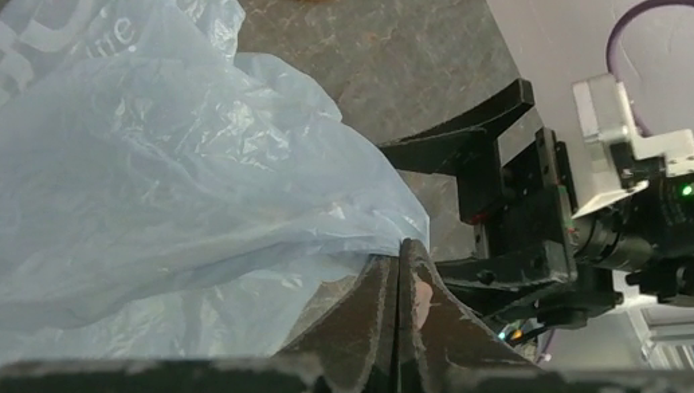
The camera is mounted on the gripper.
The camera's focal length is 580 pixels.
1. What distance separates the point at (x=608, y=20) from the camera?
73.1cm
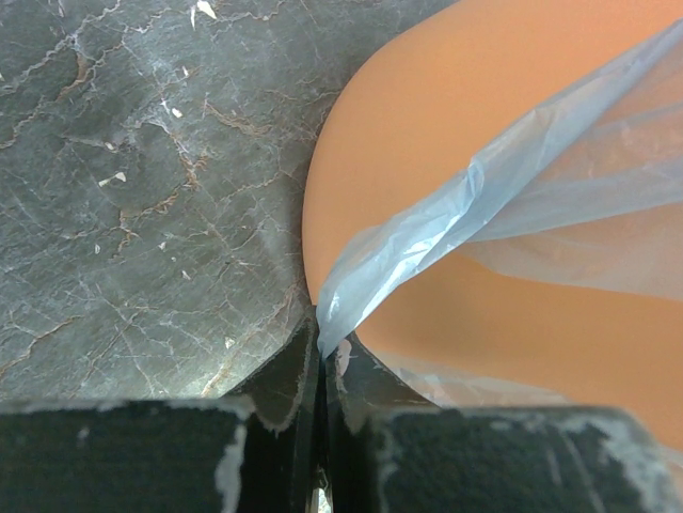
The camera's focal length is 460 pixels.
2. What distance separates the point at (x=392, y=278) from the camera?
14.9cm
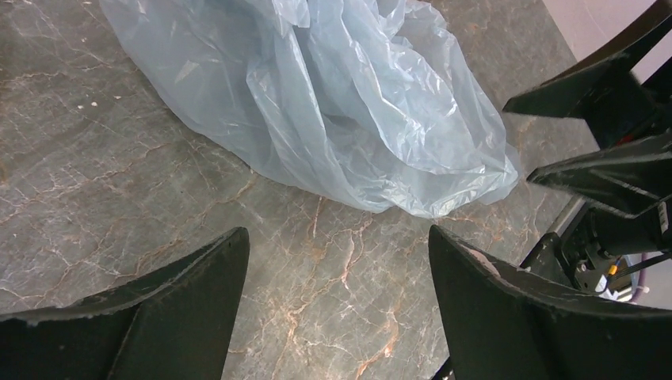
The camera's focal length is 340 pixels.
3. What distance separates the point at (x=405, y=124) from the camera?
17.2cm
